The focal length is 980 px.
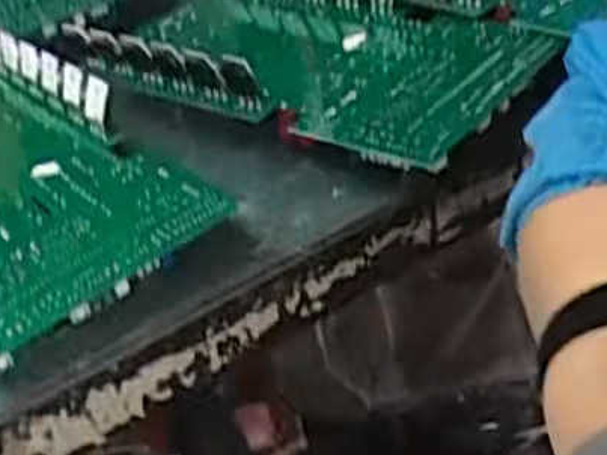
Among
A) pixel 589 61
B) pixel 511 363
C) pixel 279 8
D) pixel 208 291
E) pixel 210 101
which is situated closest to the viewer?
pixel 589 61

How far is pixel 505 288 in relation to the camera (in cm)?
74.9

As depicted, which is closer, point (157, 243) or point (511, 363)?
point (157, 243)

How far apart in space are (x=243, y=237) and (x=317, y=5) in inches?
7.00

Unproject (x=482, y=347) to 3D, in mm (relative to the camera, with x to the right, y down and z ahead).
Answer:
(136, 91, 760)

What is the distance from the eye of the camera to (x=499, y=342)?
0.757 m

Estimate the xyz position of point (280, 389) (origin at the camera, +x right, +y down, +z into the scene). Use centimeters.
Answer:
(-1.7, 12.2, 74.5)

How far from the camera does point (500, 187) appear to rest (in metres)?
0.477

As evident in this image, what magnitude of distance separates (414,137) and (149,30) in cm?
18.4

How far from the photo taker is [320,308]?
442 millimetres

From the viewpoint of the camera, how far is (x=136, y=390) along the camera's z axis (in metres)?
0.405

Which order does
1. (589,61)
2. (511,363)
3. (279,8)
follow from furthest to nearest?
(511,363) > (279,8) > (589,61)

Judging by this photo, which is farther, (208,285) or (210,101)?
(210,101)

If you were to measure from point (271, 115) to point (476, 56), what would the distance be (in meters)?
0.103

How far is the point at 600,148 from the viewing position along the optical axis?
332mm

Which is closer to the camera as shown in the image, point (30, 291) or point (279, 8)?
point (30, 291)

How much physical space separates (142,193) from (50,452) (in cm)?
11.3

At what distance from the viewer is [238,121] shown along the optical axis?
460mm

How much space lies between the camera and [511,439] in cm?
76.8

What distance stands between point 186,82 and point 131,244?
0.110 m

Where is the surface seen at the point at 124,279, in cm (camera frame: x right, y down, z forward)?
(-7.0, 2.0, 38.0)

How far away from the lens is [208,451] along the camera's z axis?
2.435 ft

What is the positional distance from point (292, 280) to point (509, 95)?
12.8 cm
